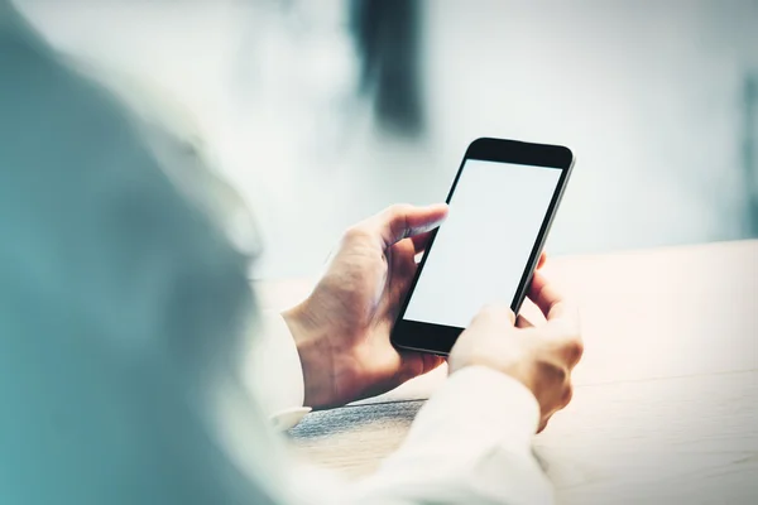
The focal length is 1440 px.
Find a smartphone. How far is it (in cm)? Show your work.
Position in the image: (483, 240)
Opposite edges: (417, 349), (541, 144)
Size in the image = √((541 − 417)² + (349 − 144)²) = 240 px
Real size ≈ 14.0 cm
Distance = focal length × real size ÷ size in the image = 1440 × 14.0 ÷ 240 = 84.0 cm
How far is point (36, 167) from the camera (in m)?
0.508
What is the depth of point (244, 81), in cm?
110.6
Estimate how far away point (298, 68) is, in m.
1.127
